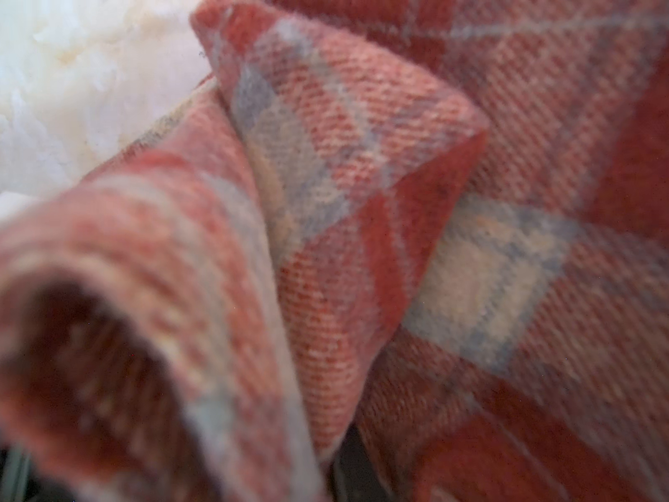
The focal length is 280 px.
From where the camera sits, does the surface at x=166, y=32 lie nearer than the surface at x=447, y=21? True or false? False.
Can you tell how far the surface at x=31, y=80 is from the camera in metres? ~0.142 metres.
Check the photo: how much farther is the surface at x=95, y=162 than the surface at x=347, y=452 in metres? ~0.077 metres.
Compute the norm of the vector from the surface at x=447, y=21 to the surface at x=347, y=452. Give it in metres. ~0.091 metres.
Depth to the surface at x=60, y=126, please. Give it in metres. ~0.143 metres.
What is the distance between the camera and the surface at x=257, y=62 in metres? ~0.061 metres.
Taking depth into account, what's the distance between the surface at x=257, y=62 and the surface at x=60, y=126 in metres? ~0.163 metres.
